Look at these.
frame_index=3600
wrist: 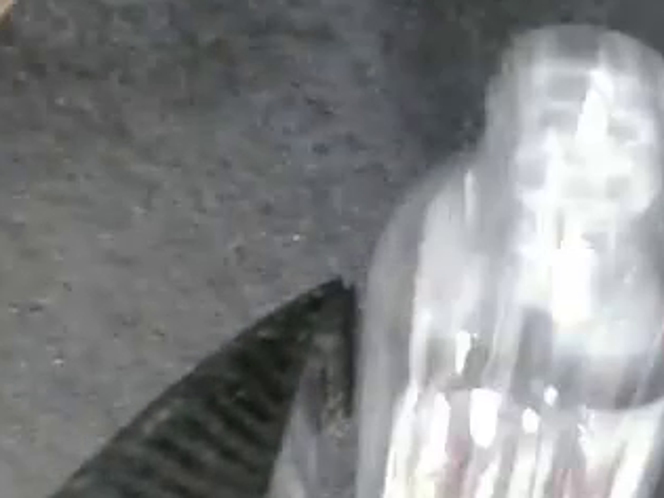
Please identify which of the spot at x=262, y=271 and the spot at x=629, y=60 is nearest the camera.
The spot at x=629, y=60

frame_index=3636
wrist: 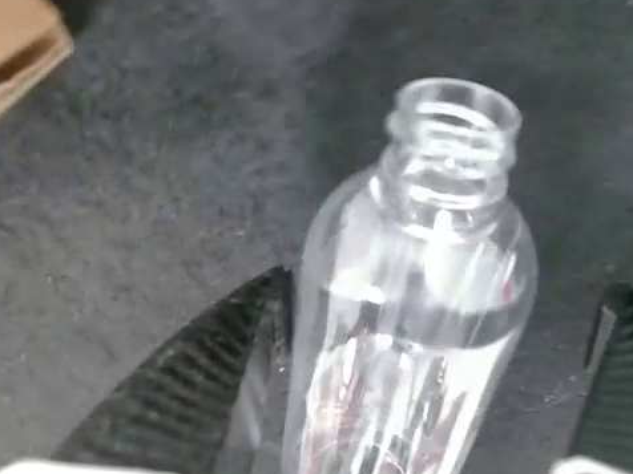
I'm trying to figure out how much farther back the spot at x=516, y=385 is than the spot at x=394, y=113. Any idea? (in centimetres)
Approx. 4.6 cm

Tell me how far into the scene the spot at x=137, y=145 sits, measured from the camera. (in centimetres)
Approx. 12.2 cm

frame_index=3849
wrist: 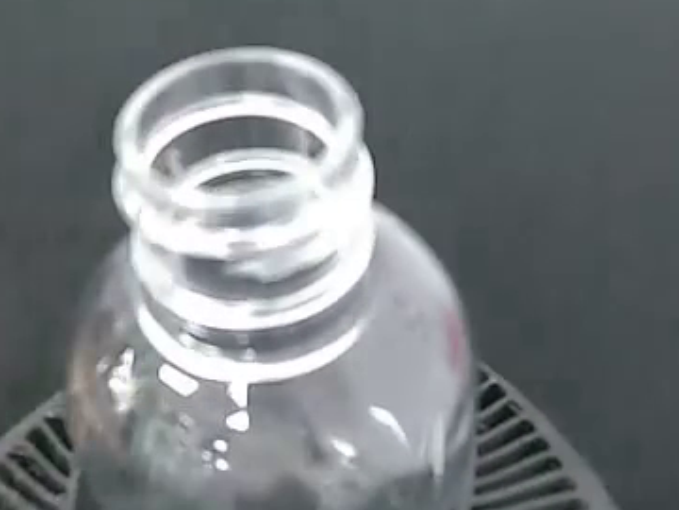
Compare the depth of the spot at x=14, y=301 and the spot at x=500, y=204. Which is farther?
The spot at x=500, y=204

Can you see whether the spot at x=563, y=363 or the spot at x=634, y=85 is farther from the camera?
The spot at x=634, y=85

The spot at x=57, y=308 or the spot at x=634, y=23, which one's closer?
The spot at x=57, y=308

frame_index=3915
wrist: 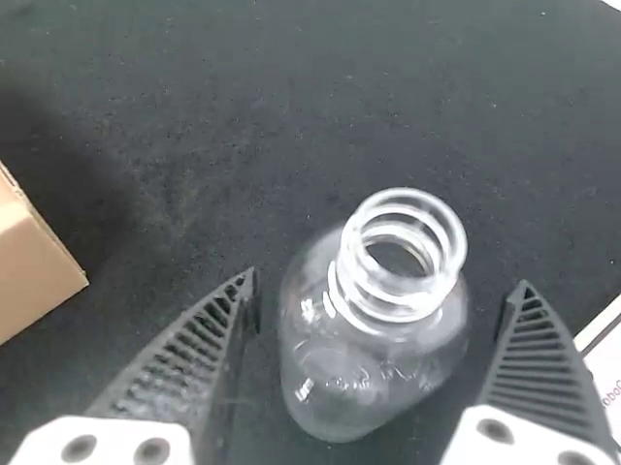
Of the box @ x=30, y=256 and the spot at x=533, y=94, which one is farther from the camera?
The spot at x=533, y=94

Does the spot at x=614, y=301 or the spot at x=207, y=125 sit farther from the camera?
The spot at x=207, y=125

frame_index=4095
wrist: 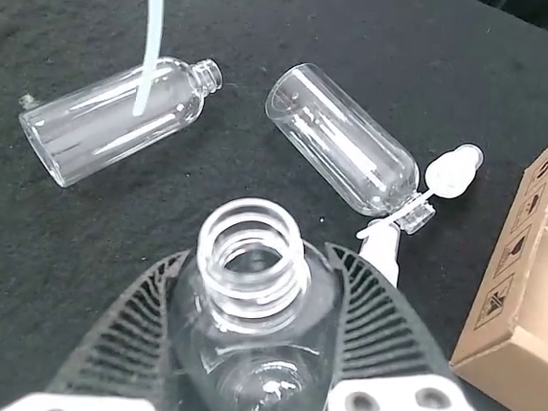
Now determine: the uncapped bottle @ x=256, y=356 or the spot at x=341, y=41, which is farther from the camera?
The spot at x=341, y=41

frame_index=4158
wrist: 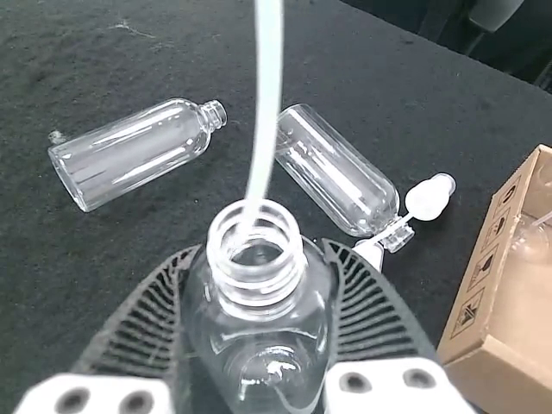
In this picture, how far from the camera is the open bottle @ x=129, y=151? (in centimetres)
Approx. 23.2 cm

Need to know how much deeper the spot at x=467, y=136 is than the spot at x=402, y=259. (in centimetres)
Approx. 6.9 cm

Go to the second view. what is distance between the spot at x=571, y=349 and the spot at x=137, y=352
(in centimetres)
Approx. 11.1 cm

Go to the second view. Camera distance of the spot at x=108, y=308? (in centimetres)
Approx. 15.5 cm

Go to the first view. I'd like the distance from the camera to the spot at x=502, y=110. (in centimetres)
Approx. 11.3 cm

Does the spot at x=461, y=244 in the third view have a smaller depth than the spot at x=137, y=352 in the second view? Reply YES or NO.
NO

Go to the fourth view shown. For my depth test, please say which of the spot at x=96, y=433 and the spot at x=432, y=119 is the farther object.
The spot at x=432, y=119

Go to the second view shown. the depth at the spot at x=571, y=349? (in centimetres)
Approx. 14.4 cm

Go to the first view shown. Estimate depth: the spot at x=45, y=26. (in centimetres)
Approx. 12.3 cm

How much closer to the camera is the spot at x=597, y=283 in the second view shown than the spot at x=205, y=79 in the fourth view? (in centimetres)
10.9 cm

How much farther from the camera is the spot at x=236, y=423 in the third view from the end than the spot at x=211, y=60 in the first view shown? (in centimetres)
3.6 cm

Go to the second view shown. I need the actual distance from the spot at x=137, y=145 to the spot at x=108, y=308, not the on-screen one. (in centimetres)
Approx. 5.2 cm

